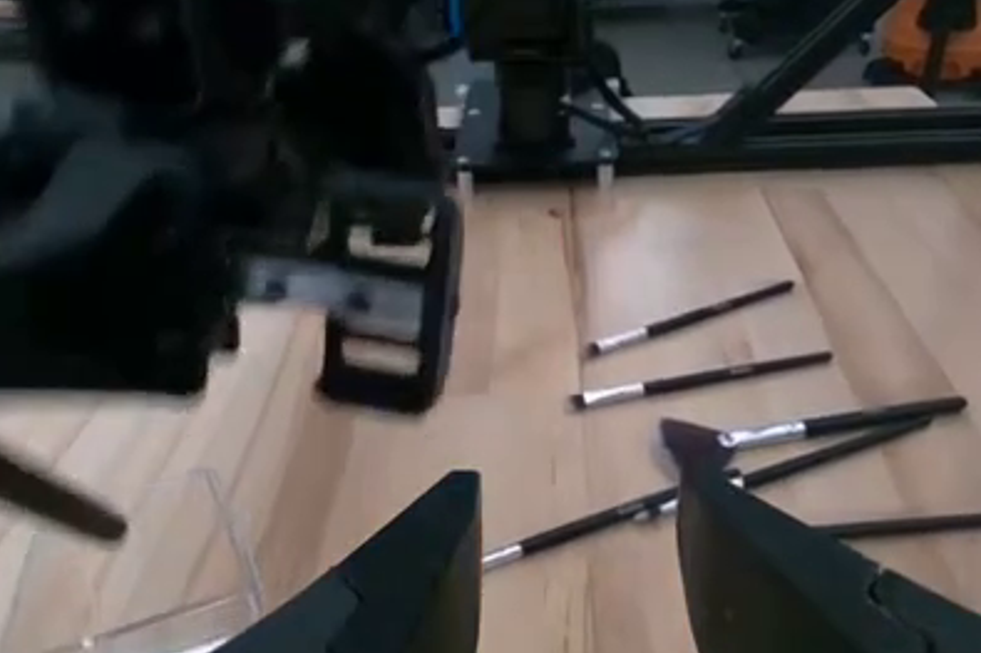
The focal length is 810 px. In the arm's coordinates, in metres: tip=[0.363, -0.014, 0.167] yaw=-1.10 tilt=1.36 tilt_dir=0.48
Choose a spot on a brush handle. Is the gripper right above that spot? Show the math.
Brush handle: pixel (882, 415)
Spot straight below the gripper: below the image
Offset right in the image ≈ 0.157 m
Offset up in the image ≈ 0.227 m
Image right, in the arm's axes = (cos(yaw), sin(yaw)) = (cos(-1.10), sin(-1.10)) = (0.454, -0.891)
Image up, in the arm's axes = (-sin(yaw), cos(yaw)) = (0.891, 0.454)
Move = offset right × image right + offset up × image up = 0.157 × (0.454, -0.891) + 0.227 × (0.891, 0.454) = (0.274, -0.037) m
New position = tip + move = (0.363, -0.014) + (0.274, -0.037) = (0.637, -0.051) m
Distance to move = √(0.274² + (-0.037)²) = 0.276 m
Lined up (within 0.02 m)? 0.276 ≥ 0.02, so no
